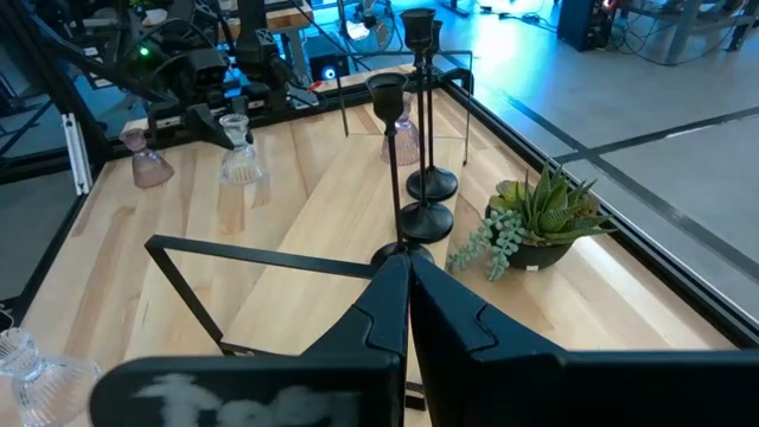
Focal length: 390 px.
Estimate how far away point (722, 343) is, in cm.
36.1
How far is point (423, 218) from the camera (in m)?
0.446
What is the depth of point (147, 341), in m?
0.429
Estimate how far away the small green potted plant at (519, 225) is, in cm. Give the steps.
Physical span ≈ 15.6 cm
Edge pixels: (459, 249), (596, 197)
Span in pixels = √((596 - 459)² + (249 - 197)²) = 147 px
Distance from the camera = focal length · physical span / span in pixels = 390 · 15.6 / 147 = 41.4 cm
